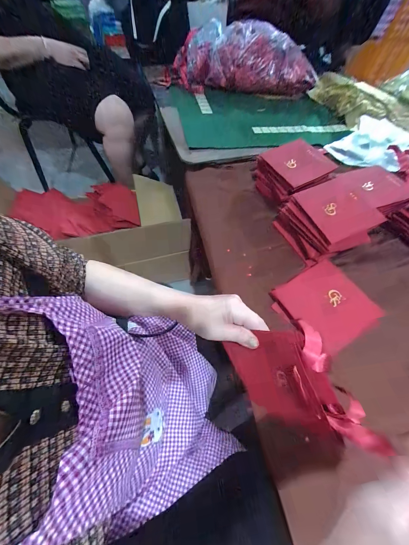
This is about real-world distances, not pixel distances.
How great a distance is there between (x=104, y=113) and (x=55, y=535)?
0.975 m

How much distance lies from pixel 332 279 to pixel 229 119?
0.954 m

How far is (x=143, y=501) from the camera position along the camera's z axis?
0.309 meters

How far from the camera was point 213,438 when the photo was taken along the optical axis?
399 mm

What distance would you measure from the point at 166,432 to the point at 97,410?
0.198 m

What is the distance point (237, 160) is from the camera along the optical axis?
2.047 feet

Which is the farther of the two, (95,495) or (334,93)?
(334,93)

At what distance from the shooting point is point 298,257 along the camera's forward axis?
494 mm

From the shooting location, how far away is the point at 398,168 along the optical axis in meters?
0.656

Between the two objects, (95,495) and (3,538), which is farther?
(95,495)

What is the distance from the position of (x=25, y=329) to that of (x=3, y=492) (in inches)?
4.26

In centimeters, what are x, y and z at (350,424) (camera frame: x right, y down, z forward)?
(15.7, 16.4, 23.2)

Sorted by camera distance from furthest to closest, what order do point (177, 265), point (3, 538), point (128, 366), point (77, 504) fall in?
point (177, 265)
point (128, 366)
point (77, 504)
point (3, 538)

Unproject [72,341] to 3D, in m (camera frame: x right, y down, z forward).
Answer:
(-0.125, 0.066, 0.204)

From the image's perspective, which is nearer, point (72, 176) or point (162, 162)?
point (162, 162)

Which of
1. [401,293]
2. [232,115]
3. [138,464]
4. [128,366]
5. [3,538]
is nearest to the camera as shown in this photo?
[3,538]

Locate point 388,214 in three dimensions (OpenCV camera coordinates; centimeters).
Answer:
(43.6, -13.9, 51.0)

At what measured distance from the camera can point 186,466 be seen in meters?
0.355

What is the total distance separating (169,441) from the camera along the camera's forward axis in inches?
14.36

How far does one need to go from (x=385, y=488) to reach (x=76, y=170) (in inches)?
76.88

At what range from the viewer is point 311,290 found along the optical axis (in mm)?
414

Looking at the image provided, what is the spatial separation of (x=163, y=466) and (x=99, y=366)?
0.785ft

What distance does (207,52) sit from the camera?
2.591 feet
